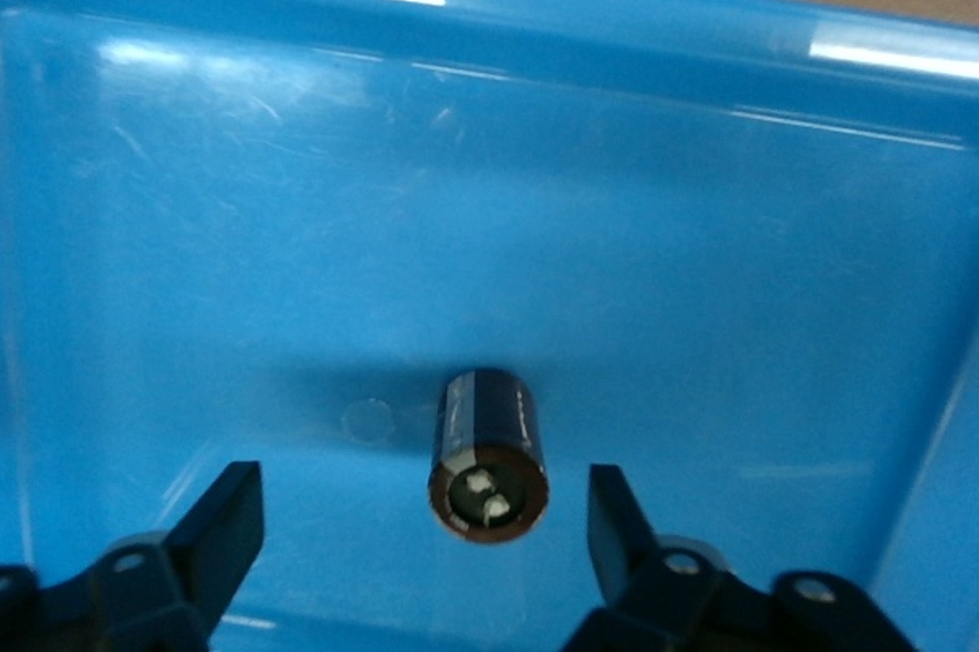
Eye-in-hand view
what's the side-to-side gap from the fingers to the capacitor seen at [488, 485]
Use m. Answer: Right by 0.016 m
